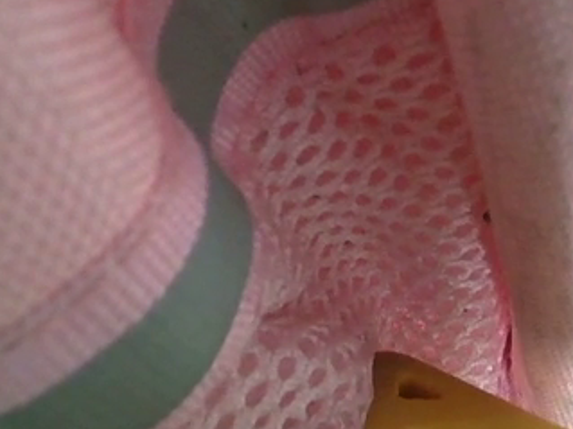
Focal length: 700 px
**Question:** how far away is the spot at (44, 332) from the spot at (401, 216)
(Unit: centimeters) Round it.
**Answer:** About 4 cm apart.

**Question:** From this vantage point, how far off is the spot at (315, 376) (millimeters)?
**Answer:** Roughly 62 mm from the viewpoint.

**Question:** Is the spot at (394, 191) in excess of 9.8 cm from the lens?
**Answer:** No

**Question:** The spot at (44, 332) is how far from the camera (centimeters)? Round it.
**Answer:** Around 5 cm.

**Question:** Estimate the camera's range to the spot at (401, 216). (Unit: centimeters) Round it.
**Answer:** That's 8 cm.

